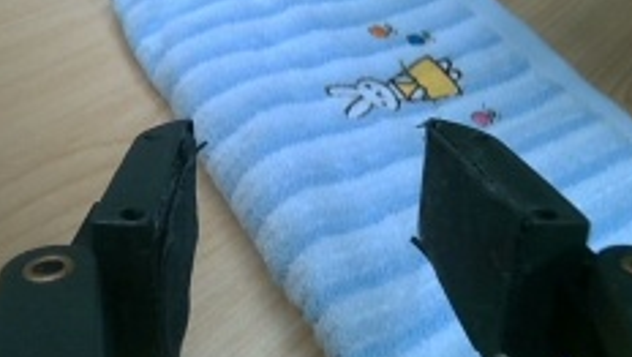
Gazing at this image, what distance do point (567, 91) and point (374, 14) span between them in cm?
8.6

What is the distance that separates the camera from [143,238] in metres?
0.07

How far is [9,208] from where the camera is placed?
0.668 ft

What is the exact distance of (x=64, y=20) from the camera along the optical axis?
0.27 meters

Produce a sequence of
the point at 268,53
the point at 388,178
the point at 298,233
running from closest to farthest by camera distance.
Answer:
1. the point at 298,233
2. the point at 388,178
3. the point at 268,53

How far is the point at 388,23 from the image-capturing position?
0.26 meters

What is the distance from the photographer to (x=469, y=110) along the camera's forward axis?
23.8 centimetres

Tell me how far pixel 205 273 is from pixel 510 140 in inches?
4.79

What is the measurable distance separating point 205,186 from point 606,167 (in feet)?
0.47

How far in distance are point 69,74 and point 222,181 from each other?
0.10m

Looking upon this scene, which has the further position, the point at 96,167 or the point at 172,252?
the point at 96,167

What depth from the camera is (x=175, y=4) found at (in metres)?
0.25

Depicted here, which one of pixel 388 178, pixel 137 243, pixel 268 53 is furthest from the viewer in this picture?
pixel 268 53

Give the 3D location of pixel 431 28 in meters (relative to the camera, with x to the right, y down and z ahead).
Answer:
(0.050, -0.066, 0.263)

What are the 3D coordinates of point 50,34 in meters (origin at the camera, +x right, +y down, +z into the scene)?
(-0.125, -0.068, 0.261)

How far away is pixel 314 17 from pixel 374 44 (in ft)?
0.10

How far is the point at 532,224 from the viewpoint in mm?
75

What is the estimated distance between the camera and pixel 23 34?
25.9cm

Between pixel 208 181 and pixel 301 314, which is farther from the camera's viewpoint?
pixel 208 181

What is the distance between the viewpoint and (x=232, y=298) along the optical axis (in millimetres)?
192

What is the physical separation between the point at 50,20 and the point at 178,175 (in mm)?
222

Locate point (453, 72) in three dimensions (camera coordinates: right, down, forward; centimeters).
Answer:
(5.6, -4.4, 24.9)

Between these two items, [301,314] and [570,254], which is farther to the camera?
[301,314]
